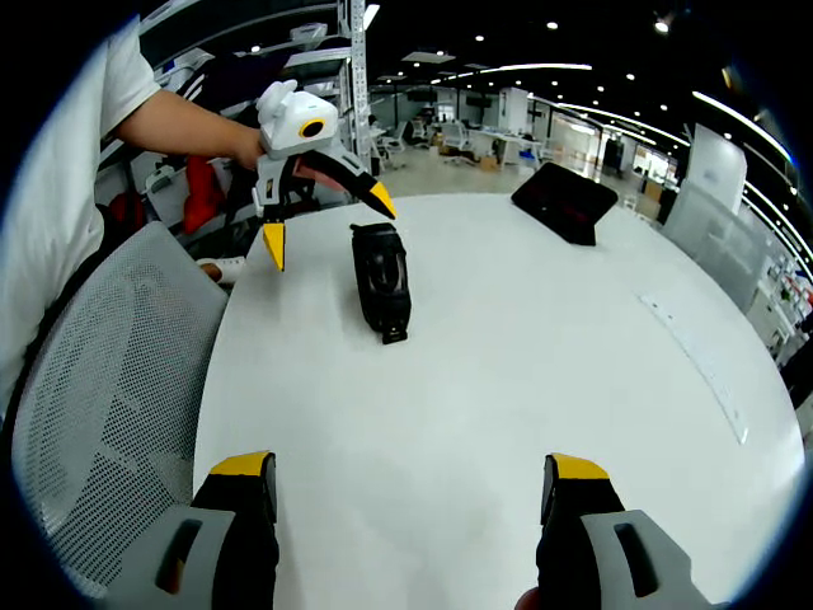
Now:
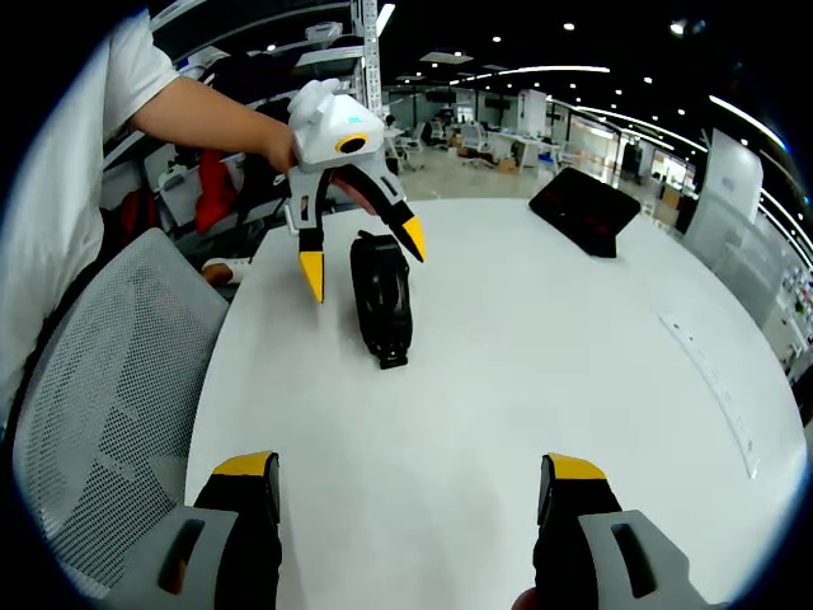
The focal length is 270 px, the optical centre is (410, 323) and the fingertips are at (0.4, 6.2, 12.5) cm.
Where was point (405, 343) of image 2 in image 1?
[404, 320]
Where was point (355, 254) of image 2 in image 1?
[357, 240]
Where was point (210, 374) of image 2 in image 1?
[212, 366]
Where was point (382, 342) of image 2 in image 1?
[383, 319]
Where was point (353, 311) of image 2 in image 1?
[352, 296]
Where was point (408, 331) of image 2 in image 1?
[407, 308]
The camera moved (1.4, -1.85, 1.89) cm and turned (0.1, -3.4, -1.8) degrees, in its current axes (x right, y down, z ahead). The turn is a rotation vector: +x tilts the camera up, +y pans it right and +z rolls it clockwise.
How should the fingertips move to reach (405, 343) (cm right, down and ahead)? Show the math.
Match in image 1: (404, 320)
Lens distortion: small
Corrected for the turn = (404, 320) rotated by (-0.1, 3.4, 1.8) degrees = (420, 321)
Parallax in y = 321 - 343 = -22 px
Pixels from centre = 321 - 323 = -2 px
Depth = (focal length * move down - pixels from centre * move ahead) / parallax = (270 * (-1.85) - (-2) * 1.89) / (-22) = (-499.5 - (-3.78)) / (-22) = -495.72 / (-22) = 22.5 cm
Right of the camera = (x - centre x) * depth / focal length = (405 - 410) * 22.5 / 270 = -0.4 cm
Down from the camera = (y - centre y) * depth / focal length = (343 - 323) * 22.5 / 270 = 1.7 cm
Offset = (right, down, depth) - fingertips = (-0.4, 1.7, 22.5) - (0.4, 6.2, 12.5) = (-0.8, -4.5, 10.0) cm
If I closed now, would that point be between the fingertips? no
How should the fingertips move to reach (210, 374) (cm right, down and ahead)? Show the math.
Match in image 1: (212, 366)
Lens distortion: too large to triangulate
Depth by eye: about 22.5 cm
Right of the camera: about -21.2 cm
Down from the camera: about 5.4 cm
Offset = (right, down, depth) - fingertips = (-21.2, 5.4, 22.5) - (0.4, 6.2, 12.5) = (-21.6, -0.8, 10.0) cm
If I closed now, would that point be between the fingertips? no
